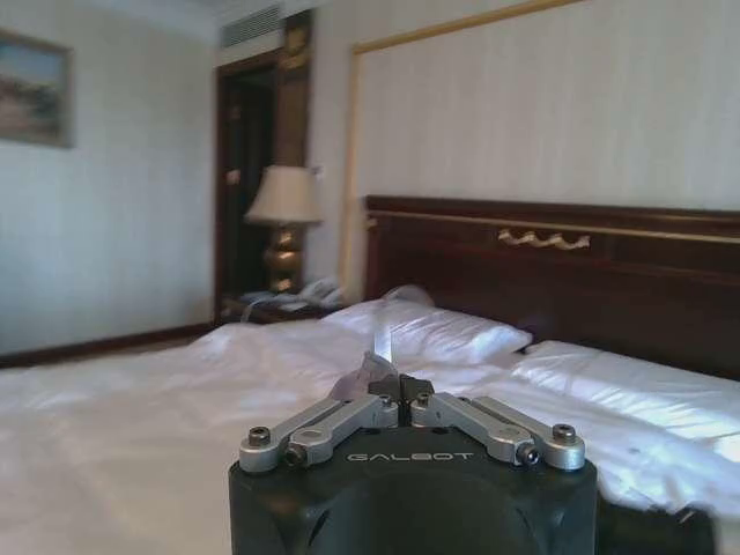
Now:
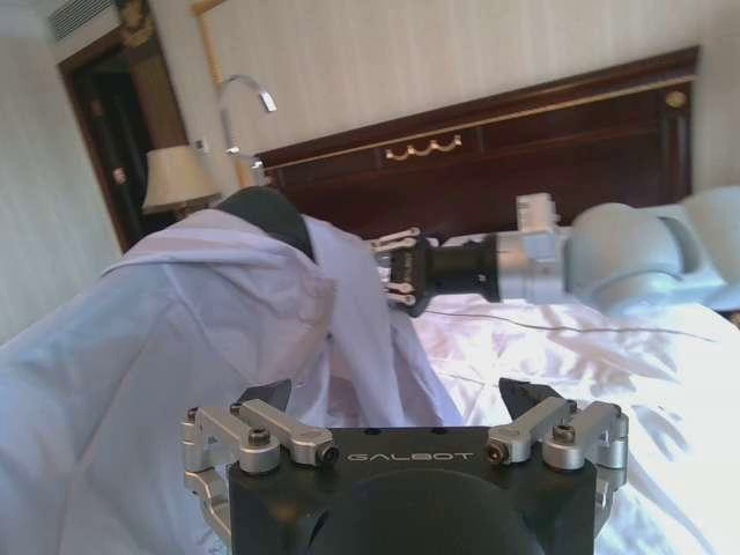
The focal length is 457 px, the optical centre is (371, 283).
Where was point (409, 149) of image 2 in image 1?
[528, 236]
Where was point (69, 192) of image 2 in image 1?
[186, 181]
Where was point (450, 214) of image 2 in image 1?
[553, 314]
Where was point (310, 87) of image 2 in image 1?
[442, 147]
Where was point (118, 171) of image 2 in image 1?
[232, 174]
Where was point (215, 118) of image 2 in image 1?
[339, 151]
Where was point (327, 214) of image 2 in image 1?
[421, 275]
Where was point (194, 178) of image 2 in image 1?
[303, 201]
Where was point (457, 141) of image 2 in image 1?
[585, 242]
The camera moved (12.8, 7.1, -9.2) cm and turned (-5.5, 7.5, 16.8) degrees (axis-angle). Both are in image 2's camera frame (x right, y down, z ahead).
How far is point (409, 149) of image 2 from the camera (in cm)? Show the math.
Match in image 1: (528, 236)
Lens distortion: small
Without the rotation = (528, 236) rotated by (5.5, -7.5, -16.8) degrees = (441, 160)
Parallax in x = 441 - 409 = 32 px
Pixels from centre = 441 - 371 = 70 px
Depth = (focal length * move right - pixels from centre * move ahead) / parallax = (457 * 12.8 - 70 * (-9.2)) / 32 = (5849.6 - (-644)) / 32 = 6493.6 / 32 = 202.9 cm
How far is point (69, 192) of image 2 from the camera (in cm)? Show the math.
Match in image 1: (186, 181)
Lens distortion: small
Without the rotation = (186, 181) rotated by (5.5, -7.5, -16.8) degrees = (77, 199)
Parallax in x = 77 - 69 = 8 px, too small to triangulate
Depth ~ 333.5 cm
